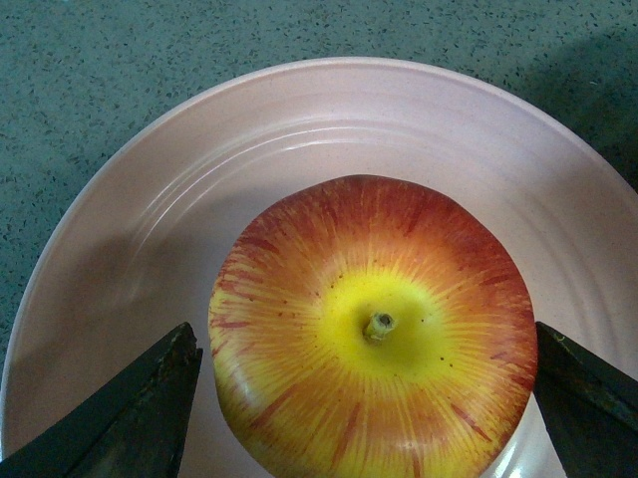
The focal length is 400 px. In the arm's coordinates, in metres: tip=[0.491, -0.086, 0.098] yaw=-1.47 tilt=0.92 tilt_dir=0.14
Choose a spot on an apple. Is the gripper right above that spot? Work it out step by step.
Apple: pixel (374, 330)
Going straight down, the gripper lands at: (353, 328)
Error right in the image ≈ 0.002 m
Error up in the image ≈ -0.005 m
Image right, in the arm's axes = (cos(yaw), sin(yaw)) = (cos(-1.47), sin(-1.47)) = (0.101, -0.995)
Image up, in the arm's axes = (-sin(yaw), cos(yaw)) = (0.995, 0.101)
Move = error right * image right + error up * image up = 0.002 * (0.101, -0.995) + (-0.005) * (0.995, 0.101) = (-0.005, -0.002) m
Goal = tip + move = (0.491, -0.086) + (-0.005, -0.002) = (0.486, -0.088) m
Length of the move = sqrt((-0.005)^2 + (-0.002)^2) = 0.005 m
Lined up (within 0.02 m)? 0.005 < 0.02, so yes
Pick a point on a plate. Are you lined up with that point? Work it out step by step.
Plate: pixel (150, 228)
Going straight down, the gripper lands at: (353, 328)
Error right in the image ≈ -0.068 m
Error up in the image ≈ 0.039 m
Image right, in the arm's axes = (cos(yaw), sin(yaw)) = (cos(-1.47), sin(-1.47)) = (0.101, -0.995)
Image up, in the arm's axes = (-sin(yaw), cos(yaw)) = (0.995, 0.101)
Move = error right * image right + error up * image up = -0.068 * (0.101, -0.995) + 0.039 * (0.995, 0.101) = (0.032, 0.072) m
Goal = tip + move = (0.491, -0.086) + (0.032, 0.072) = (0.523, -0.014) m
Length of the move = sqrt(0.032^2 + 0.072^2) = 0.079 m
Lined up (within 0.02 m)? 0.079 >= 0.02, so no
